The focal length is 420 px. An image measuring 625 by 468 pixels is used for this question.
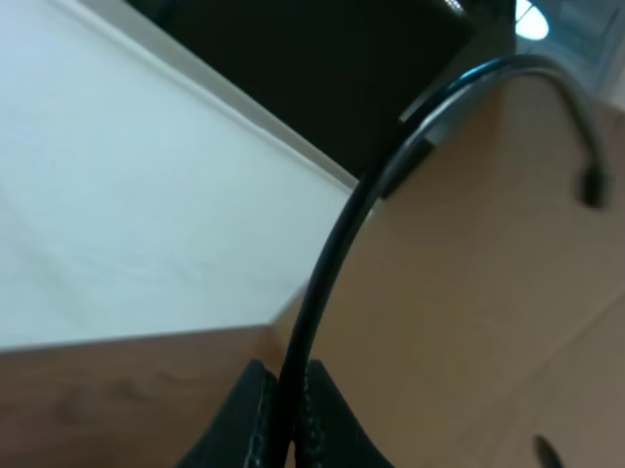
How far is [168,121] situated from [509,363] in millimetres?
628

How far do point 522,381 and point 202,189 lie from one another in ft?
1.884

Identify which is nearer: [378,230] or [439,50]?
[439,50]

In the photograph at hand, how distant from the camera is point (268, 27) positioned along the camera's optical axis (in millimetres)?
552

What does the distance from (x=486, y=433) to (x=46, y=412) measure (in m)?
0.653

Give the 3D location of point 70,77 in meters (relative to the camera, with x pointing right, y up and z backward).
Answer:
(-0.179, 0.116, -0.300)

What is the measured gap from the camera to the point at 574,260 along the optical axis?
0.648m

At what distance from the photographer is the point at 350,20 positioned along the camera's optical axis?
0.585 metres

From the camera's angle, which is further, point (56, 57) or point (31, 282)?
point (31, 282)

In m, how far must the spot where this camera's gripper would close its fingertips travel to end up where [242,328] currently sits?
0.799

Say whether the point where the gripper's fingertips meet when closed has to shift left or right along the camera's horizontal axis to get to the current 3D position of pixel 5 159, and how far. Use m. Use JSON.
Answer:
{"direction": "left", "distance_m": 0.228}

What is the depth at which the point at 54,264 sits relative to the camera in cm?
40.6

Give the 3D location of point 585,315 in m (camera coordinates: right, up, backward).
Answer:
(0.397, -0.119, -0.637)

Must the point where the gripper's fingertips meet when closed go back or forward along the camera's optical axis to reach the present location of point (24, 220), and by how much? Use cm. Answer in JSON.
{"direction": "forward", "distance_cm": 25.6}

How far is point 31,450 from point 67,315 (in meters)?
0.144

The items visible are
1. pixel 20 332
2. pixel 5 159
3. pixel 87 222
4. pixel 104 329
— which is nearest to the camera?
pixel 5 159

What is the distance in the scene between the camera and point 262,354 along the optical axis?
0.843 m

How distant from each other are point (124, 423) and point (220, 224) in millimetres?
268

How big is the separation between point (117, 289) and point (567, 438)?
26.45 inches

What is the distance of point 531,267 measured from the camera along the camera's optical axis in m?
0.681

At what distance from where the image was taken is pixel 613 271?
0.618 meters

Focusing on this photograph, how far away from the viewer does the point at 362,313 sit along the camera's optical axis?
85.4 centimetres

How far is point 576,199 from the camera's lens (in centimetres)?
65.1

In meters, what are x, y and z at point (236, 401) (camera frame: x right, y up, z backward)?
(-0.013, -0.028, -0.071)

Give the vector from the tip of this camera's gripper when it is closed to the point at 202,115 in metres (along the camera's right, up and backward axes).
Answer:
(-0.103, 0.152, -0.318)

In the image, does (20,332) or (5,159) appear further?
(20,332)

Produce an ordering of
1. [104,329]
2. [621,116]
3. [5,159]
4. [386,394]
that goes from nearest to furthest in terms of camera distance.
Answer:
[5,159] → [104,329] → [621,116] → [386,394]
